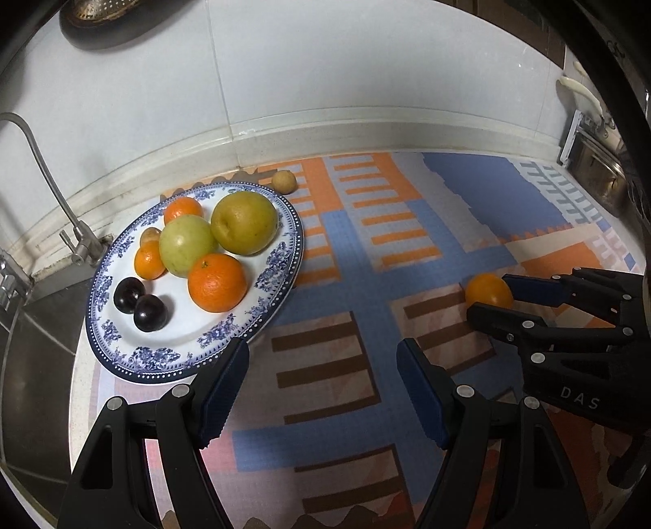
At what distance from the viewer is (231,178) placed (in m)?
0.265

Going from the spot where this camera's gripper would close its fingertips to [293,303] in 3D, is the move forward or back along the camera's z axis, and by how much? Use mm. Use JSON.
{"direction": "forward", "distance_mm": 35}

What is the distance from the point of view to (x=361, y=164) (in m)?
0.273

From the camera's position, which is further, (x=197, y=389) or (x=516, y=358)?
(x=516, y=358)

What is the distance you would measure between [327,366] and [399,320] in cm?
5.4

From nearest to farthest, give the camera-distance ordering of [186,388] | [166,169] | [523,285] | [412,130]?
[186,388] → [523,285] → [166,169] → [412,130]

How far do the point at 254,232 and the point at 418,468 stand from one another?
0.576 feet

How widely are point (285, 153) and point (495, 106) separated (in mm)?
371

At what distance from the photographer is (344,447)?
109 mm

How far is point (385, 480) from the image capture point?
0.095 metres

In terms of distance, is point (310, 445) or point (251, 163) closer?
point (310, 445)

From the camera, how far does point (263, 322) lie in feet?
0.465

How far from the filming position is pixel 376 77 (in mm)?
240

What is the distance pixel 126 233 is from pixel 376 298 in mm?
266

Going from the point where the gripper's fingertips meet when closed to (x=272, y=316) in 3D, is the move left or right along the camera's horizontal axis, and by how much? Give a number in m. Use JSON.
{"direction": "left", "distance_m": 0.032}

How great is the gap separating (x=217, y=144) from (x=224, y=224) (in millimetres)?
175

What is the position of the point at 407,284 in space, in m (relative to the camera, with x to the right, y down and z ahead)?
(0.060, 0.006, 0.171)

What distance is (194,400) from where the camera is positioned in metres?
0.068

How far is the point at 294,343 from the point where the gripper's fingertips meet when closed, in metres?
0.025

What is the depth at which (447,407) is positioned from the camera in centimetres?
6.5

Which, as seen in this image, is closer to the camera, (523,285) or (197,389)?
(197,389)

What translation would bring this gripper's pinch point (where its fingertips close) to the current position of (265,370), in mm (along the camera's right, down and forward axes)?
(-34, 20, 7)

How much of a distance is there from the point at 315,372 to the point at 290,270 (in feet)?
0.224

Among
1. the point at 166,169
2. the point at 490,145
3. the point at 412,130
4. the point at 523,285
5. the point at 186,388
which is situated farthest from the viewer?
the point at 490,145

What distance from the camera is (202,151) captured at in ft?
0.852

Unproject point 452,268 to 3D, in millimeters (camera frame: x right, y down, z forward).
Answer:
(101, -6, 177)

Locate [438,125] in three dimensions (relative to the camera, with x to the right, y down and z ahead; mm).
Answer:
(171, -224, 292)
